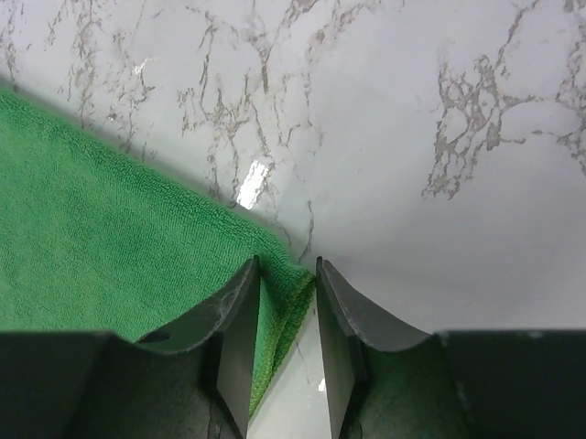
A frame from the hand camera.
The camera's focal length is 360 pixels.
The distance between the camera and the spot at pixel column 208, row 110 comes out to 16 cm.
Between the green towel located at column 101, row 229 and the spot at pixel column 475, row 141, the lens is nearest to the spot at pixel column 475, row 141.
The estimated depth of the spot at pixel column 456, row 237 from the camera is 14 cm.
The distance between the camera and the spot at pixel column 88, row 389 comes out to 3 cm.
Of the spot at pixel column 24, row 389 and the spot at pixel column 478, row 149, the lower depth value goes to the spot at pixel column 24, row 389.
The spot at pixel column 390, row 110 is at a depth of 14 cm.
